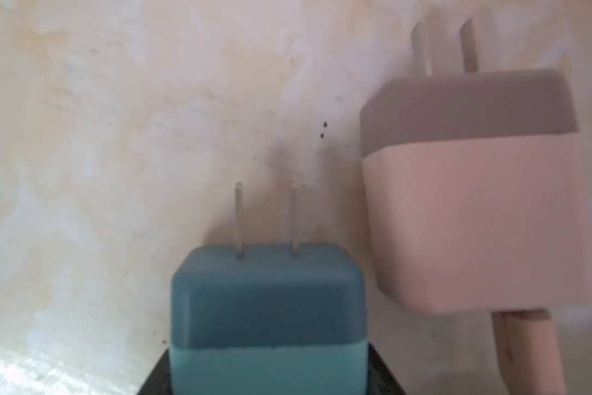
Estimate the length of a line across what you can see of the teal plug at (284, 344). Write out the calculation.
Physical size ≈ 4.0 cm
Edge pixels: (170, 344), (367, 344)
Size in pixels = 367 − 170 = 197 px
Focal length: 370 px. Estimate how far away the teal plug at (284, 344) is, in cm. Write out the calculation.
Depth = focal length × physical size ÷ size in pixels = 370 × 4.0 ÷ 197 = 7.5 cm
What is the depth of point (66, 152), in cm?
10.1
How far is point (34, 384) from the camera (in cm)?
9.9
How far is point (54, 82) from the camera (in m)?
0.101
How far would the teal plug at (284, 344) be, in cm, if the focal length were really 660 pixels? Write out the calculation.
Depth = focal length × physical size ÷ size in pixels = 660 × 4.0 ÷ 197 = 13.4 cm
